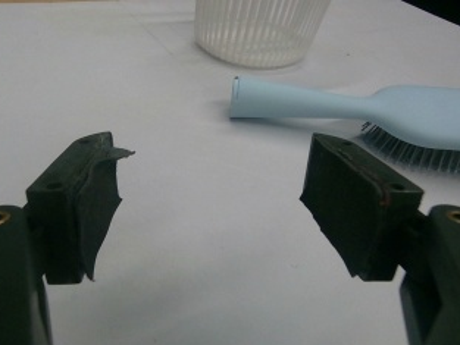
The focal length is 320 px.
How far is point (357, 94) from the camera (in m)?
0.308
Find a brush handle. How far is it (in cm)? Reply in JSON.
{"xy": [263, 99], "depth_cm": 23.2}
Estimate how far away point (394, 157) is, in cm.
24.1
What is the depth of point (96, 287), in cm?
14.2
